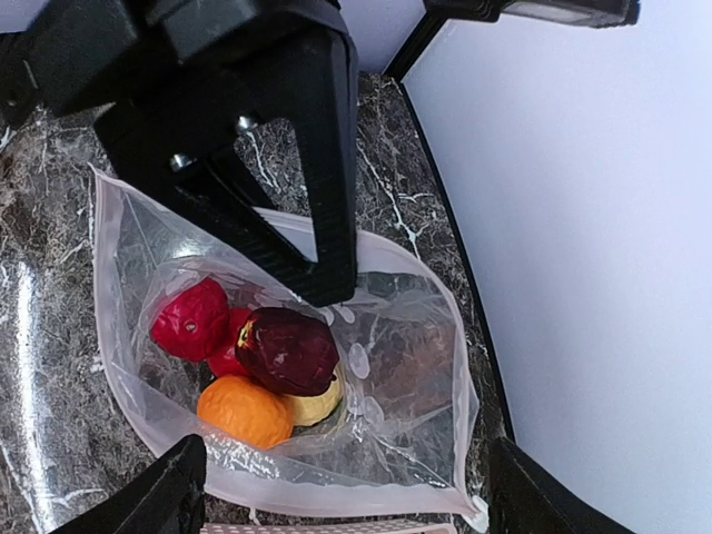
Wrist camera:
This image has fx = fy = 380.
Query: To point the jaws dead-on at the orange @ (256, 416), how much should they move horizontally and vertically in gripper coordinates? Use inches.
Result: 2.7 in to the left, 5.3 in down.
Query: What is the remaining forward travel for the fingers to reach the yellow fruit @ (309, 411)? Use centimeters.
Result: 17.5 cm.
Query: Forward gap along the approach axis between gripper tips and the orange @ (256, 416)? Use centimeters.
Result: 13.5 cm.
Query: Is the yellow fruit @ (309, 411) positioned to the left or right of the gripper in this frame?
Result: Left.
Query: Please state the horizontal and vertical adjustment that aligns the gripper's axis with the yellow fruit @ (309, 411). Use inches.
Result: 1.3 in to the left, 6.6 in down.
